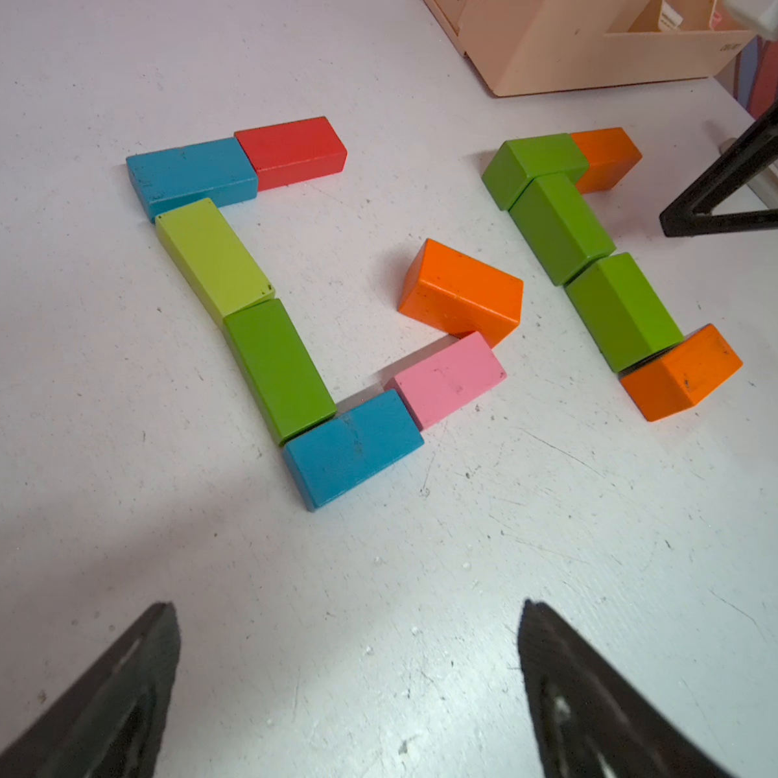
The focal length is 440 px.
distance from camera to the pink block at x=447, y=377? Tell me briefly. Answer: I'd estimate 22.0 cm.
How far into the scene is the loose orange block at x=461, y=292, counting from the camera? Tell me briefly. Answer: Estimated at 22.5 cm.
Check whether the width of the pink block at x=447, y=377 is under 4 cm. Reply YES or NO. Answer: YES
